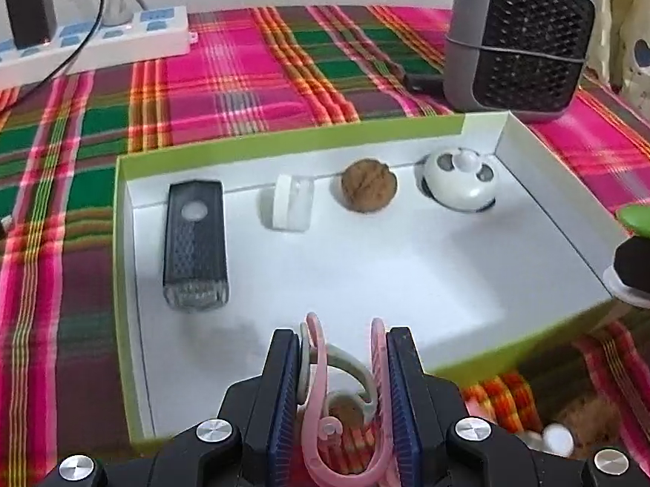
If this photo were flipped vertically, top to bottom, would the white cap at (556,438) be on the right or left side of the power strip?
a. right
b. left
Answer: a. right
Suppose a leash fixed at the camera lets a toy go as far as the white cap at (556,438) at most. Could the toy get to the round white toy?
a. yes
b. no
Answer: b. no
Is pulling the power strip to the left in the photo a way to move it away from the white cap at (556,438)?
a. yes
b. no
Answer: a. yes
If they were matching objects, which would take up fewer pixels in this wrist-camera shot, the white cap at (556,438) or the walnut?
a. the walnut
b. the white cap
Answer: a. the walnut
